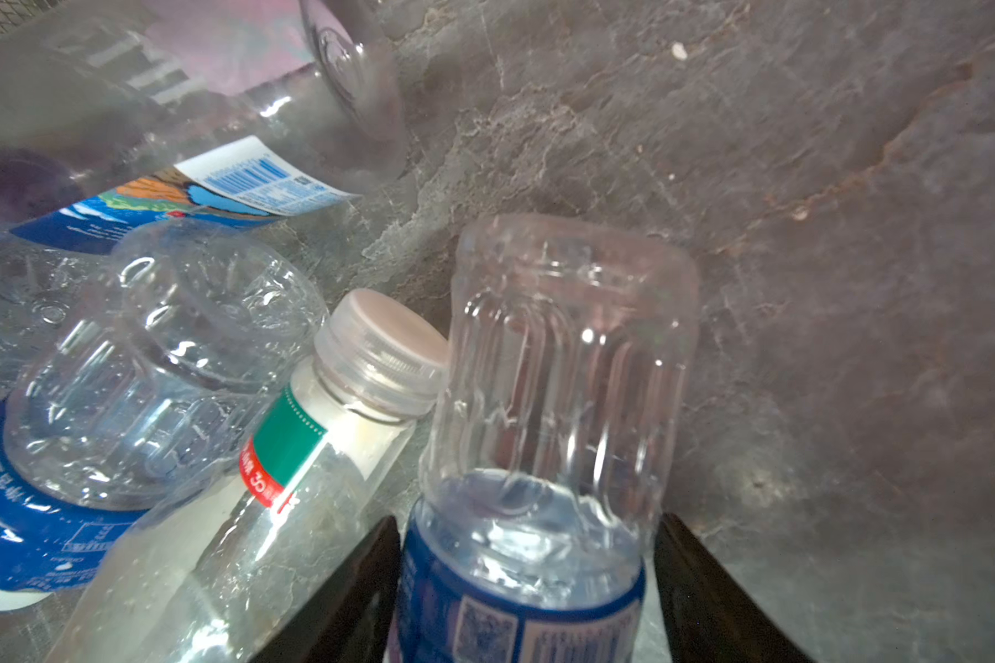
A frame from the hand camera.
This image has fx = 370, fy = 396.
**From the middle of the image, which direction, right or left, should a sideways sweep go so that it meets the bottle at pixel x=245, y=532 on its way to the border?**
left

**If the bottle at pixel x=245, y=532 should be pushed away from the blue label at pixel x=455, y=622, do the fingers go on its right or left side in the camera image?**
right

